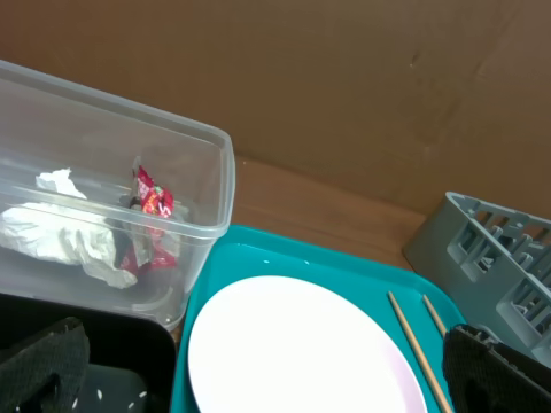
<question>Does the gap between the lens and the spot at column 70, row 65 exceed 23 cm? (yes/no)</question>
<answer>yes</answer>
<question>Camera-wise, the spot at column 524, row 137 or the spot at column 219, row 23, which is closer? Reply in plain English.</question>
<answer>It's the spot at column 219, row 23.</answer>
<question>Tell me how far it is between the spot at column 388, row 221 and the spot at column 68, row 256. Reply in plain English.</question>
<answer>About 47.7 cm apart.</answer>
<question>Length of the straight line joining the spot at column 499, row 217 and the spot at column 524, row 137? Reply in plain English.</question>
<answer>It comes to 17.4 cm.</answer>
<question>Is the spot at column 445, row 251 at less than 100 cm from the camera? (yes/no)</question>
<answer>yes</answer>
